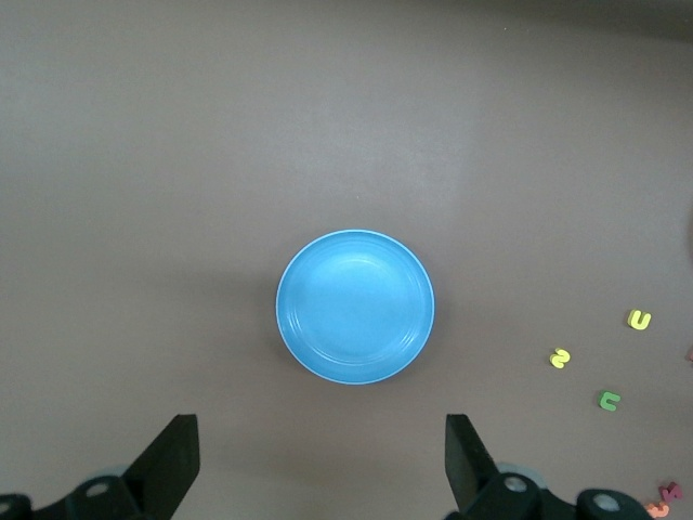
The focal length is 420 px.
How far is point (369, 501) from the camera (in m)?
0.58
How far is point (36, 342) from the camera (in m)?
0.55
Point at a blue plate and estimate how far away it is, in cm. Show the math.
Location: (354, 295)
Edges: (276, 307), (433, 307)
Apparent size = 433 - 276 = 157 px
Real size ≈ 19.7 cm
Depth = focal length * real size / apparent size = 420 * 19.7 / 157 = 52.7 cm
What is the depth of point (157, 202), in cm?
52.9
